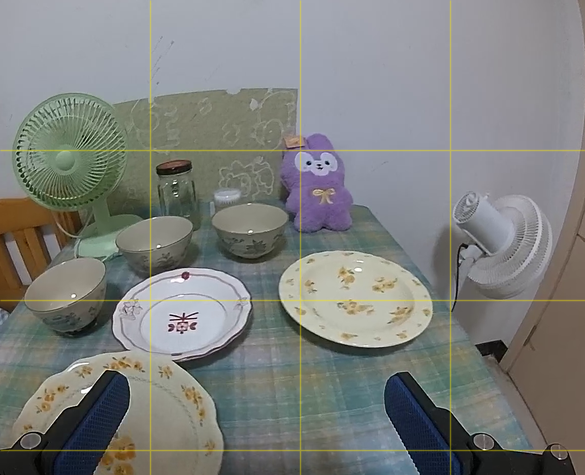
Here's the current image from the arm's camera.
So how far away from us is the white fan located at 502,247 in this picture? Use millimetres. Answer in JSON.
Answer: {"result_mm": 650}
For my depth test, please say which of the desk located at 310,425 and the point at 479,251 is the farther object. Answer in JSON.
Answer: {"result": "point at 479,251"}
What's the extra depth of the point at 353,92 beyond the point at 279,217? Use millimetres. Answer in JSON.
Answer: {"result_mm": 128}
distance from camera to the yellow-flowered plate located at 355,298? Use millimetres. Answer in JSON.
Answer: {"result_mm": 429}
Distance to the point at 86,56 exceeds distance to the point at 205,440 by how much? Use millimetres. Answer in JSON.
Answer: {"result_mm": 301}
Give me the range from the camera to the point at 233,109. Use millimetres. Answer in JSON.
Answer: {"result_mm": 642}
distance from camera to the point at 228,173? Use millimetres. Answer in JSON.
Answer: {"result_mm": 706}
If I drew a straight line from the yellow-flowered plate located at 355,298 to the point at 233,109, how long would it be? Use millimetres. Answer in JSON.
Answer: {"result_mm": 475}
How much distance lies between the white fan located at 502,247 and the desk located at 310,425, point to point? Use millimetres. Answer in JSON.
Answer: {"result_mm": 661}
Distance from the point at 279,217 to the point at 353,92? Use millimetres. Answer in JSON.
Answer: {"result_mm": 370}
